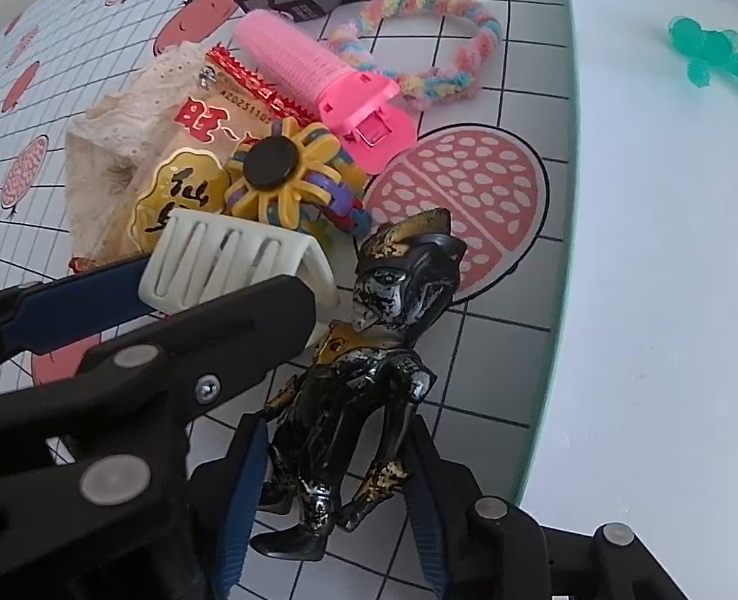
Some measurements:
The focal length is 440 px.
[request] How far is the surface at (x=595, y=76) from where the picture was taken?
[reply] 0.135 m from the camera.
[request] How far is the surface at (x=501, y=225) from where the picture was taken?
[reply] 0.137 m from the camera.
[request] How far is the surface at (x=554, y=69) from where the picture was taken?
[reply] 0.144 m from the camera.
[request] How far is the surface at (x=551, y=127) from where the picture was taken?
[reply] 0.140 m from the camera.
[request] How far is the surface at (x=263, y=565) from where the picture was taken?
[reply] 0.132 m from the camera.
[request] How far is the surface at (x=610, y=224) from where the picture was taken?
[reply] 0.124 m from the camera.
